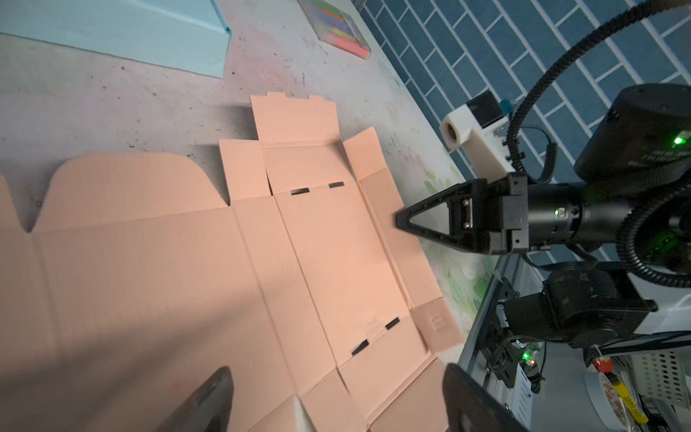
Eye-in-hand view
farther from camera: the spot at <460, 322> than the spot at <339, 305>?
A: Yes
B: No
A
Could you tell me how far apart the spot at <121, 286> and the spot at <99, 323> really are in mm?
20mm
From where the camera sits, does the spot at <519, 211> lie nearer than the spot at <121, 286>?
A: No
B: Yes
A
